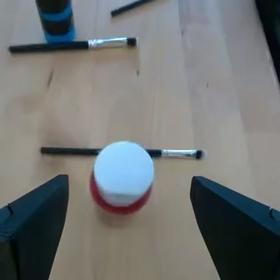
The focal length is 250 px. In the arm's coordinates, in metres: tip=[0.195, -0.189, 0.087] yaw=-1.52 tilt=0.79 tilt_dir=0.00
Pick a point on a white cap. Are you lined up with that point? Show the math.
White cap: pixel (122, 178)
Going straight down, the gripper lands at: (128, 187)
Offset right in the picture ≈ -0.003 m
Offset up in the picture ≈ 0.004 m
Picture right, in the arm's axes = (cos(yaw), sin(yaw)) = (cos(-1.52), sin(-1.52)) = (0.051, -0.999)
Picture up, in the arm's axes = (-sin(yaw), cos(yaw)) = (0.999, 0.051)
Move = offset right * picture right + offset up * picture up = -0.003 * (0.051, -0.999) + 0.004 * (0.999, 0.051) = (0.004, 0.003) m
New position = tip + move = (0.195, -0.189) + (0.004, 0.003) = (0.199, -0.186) m
Distance to move = sqrt(0.004^2 + 0.003^2) = 0.005 m
Lined up (within 0.02 m)? 0.005 < 0.02, so yes
